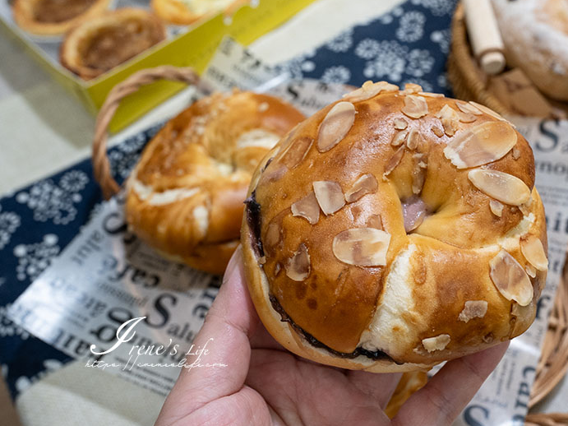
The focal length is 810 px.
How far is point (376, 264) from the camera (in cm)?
27.2
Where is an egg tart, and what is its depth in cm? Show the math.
Position in the image: (109, 41)
Endpoints: (61, 62), (159, 20)
Size in pixels = √((159 - 61)² + (62 - 20)²) = 107 px
Actual size ≈ 6.8 cm
Distance = focal length × actual size / size in pixels = 810 × 6.8 / 107 = 51.5 cm
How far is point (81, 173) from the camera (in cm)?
48.2
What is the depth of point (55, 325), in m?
0.394
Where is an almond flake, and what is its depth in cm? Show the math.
Position in the image: (481, 145)
Endpoints: (445, 156), (516, 132)
Size in pixels = √((516 - 445)² + (156 - 132)²) = 75 px
Actual size ≈ 2.7 cm
Distance = focal length × actual size / size in pixels = 810 × 2.7 / 75 = 29.2 cm
